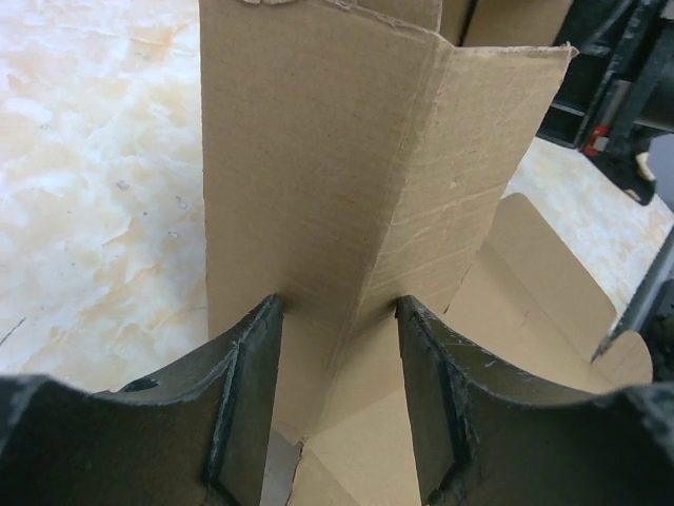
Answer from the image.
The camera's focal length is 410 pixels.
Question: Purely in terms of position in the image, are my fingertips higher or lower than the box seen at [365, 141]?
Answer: In the image, the fingertips appear lower than the box seen at [365, 141].

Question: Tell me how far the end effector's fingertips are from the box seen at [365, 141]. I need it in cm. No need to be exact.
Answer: It's 6 cm.

